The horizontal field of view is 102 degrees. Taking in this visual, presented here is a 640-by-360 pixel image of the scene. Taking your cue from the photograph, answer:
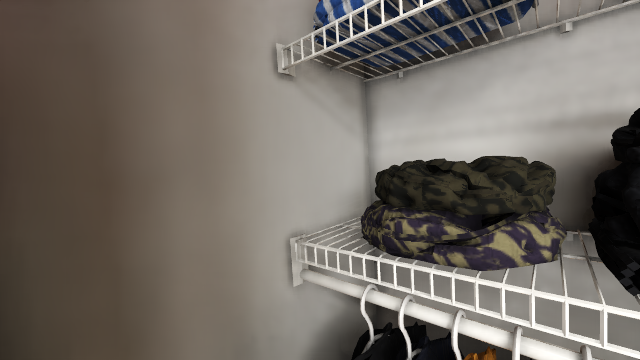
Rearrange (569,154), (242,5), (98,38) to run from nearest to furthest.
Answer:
1. (98,38)
2. (242,5)
3. (569,154)

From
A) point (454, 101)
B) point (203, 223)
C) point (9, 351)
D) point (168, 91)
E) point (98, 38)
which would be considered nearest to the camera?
point (9, 351)

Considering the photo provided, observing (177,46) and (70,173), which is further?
(177,46)

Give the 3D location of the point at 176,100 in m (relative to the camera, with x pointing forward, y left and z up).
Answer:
(0.358, 0.196, 0.108)

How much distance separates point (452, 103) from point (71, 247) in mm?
678

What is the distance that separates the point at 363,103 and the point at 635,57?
1.582 ft

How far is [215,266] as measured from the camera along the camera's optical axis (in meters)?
0.398

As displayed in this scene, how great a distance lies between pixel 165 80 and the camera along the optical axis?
348mm

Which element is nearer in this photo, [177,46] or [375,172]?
[177,46]

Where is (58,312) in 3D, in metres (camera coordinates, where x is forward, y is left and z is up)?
(0.271, 0.270, -0.137)

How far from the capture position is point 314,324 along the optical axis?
1.844 feet

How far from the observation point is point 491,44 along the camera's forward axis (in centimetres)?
51.7

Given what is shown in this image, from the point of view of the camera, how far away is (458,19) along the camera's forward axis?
42.9 centimetres

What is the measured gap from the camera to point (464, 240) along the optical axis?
13.13 inches

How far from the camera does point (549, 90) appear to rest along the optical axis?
475mm

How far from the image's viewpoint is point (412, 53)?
1.814 feet

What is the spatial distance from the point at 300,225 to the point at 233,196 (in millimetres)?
163

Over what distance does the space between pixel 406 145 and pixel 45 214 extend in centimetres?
64.3

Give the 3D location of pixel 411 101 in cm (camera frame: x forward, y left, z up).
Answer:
(64.0, -22.3, 19.2)

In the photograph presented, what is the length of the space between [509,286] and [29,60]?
21.41 inches

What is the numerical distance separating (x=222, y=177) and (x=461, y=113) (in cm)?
50.8

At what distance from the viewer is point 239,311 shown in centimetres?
42.8

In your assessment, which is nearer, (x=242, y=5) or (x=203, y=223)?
(x=203, y=223)
